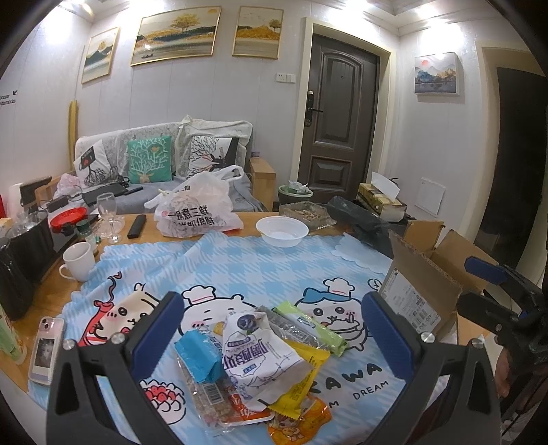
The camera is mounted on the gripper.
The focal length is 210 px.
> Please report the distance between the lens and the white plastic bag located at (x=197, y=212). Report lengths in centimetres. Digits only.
49.5
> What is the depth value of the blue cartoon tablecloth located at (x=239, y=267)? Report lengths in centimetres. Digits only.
45.7
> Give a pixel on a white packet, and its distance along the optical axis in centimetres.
(x=260, y=356), 20.7 centimetres
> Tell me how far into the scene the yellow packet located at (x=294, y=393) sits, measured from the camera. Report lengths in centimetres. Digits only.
18.2
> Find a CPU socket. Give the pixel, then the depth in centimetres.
not visible
